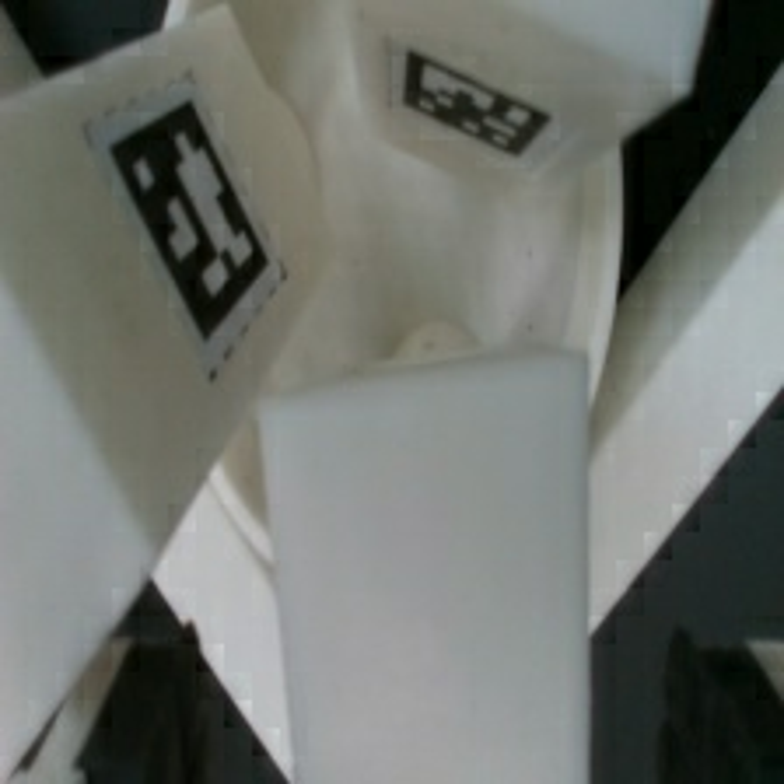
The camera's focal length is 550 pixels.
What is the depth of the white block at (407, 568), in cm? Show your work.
Real span ≈ 3.4 cm
Edge pixels: (278, 568), (586, 568)
Apparent span = 586 - 278 = 308 px
Depth = focal length · real span / apparent span = 550 · 3.4 / 308 = 6.1 cm
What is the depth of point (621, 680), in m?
0.169
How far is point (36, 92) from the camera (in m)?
0.069
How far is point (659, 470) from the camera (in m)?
0.123
